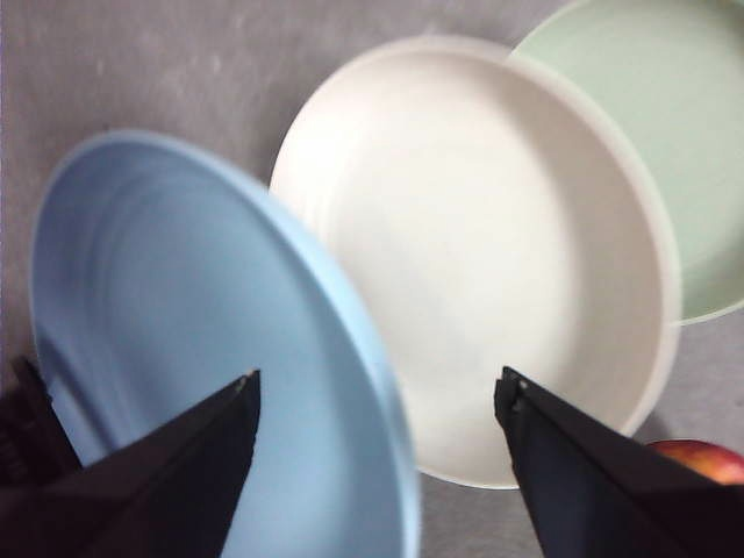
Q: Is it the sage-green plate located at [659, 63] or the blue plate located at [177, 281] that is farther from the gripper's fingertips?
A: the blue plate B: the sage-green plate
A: B
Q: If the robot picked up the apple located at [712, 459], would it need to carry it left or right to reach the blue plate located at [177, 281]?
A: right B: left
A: B
